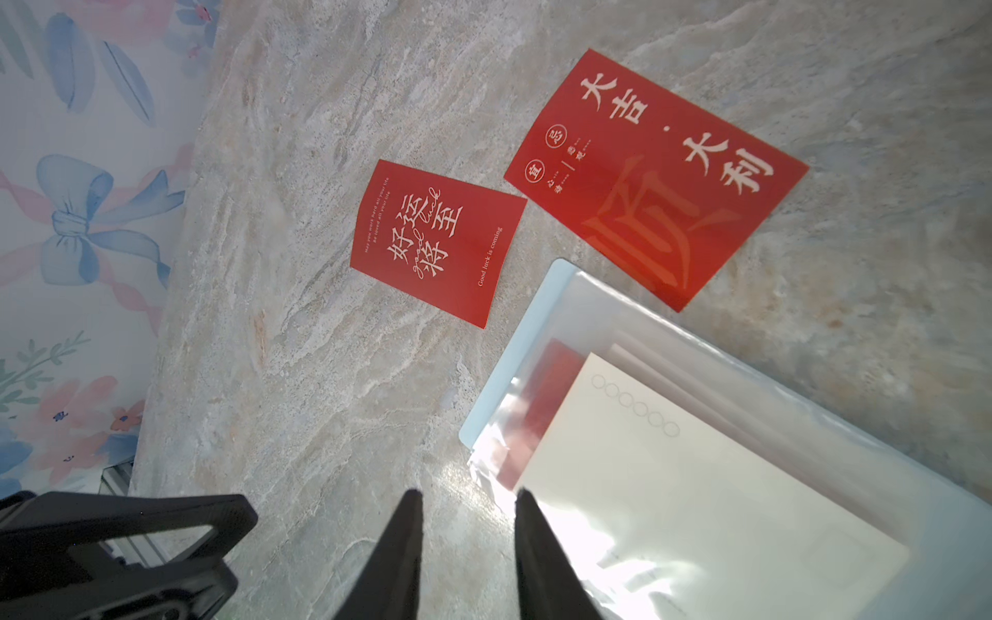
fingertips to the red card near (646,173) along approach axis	165 mm
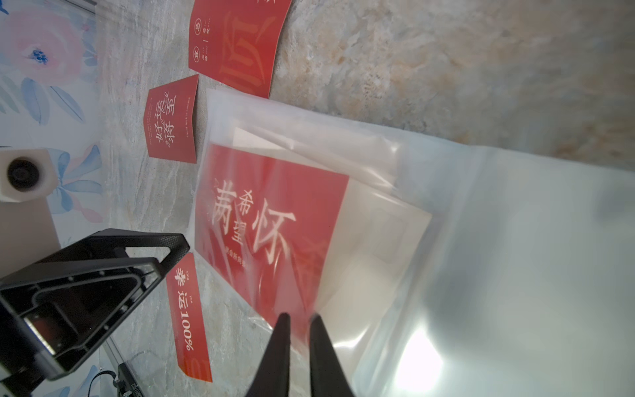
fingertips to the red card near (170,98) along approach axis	242 mm
